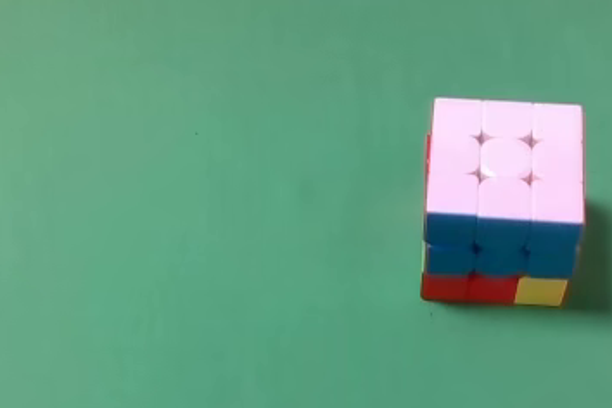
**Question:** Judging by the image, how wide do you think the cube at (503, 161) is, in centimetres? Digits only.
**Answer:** 5.5

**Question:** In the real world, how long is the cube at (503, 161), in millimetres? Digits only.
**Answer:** 77

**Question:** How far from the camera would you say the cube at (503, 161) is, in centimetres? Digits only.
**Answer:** 38.1

